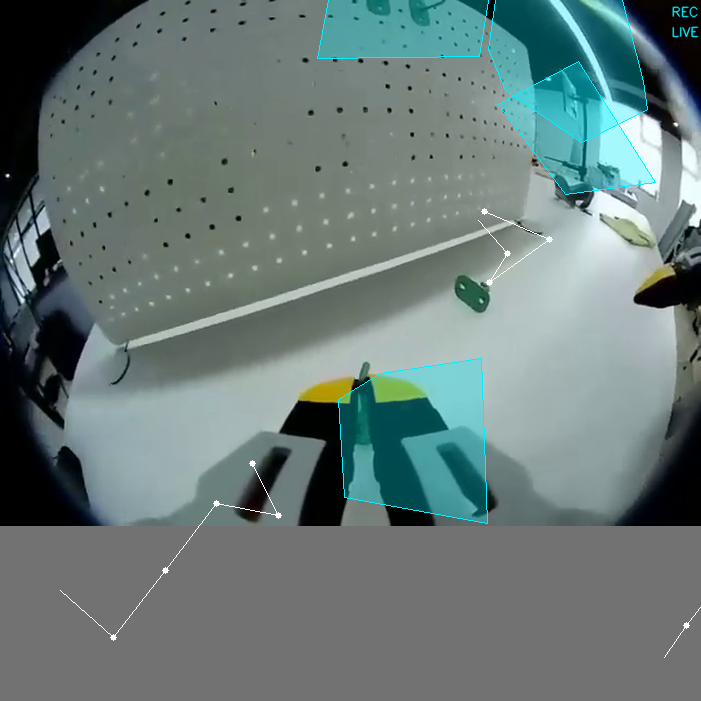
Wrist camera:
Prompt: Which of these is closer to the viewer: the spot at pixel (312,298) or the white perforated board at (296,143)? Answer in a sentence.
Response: The white perforated board at (296,143) is closer to the camera.

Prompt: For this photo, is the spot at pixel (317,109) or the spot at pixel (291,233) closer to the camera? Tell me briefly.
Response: The spot at pixel (317,109).

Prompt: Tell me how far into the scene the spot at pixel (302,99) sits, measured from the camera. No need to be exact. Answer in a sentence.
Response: The depth is 0.15 metres.

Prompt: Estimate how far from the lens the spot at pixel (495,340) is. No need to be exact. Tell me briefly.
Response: 0.17 metres, roughly.

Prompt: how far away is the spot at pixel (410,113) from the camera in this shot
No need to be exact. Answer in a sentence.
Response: I'd say 0.19 metres.

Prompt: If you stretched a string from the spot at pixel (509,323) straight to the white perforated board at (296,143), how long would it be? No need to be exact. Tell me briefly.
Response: Around 0.25 metres, point to point.

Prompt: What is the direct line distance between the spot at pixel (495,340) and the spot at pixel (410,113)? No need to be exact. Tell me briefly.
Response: About 0.23 metres apart.

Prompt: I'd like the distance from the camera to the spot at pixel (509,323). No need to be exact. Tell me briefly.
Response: Depth: 0.18 metres.

